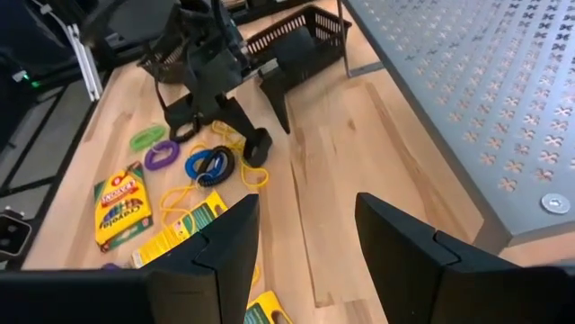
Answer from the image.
[request] For alignment with the perforated stand at (467, 99), what lateral step should the arm take?
1) left: 98 millimetres
2) right: 98 millimetres
[reply] 2
[request] Give me the range from the camera to the perforated stand at (467, 99).
1) 173 millimetres
2) 310 millimetres
3) 54 millimetres
4) 97 millimetres
[reply] 1
[request] Along the gripper's own up/down axis, how far is the perforated stand at (467, 99) from the gripper's pointing line?
1) down: 29 millimetres
2) up: 29 millimetres
[reply] 2
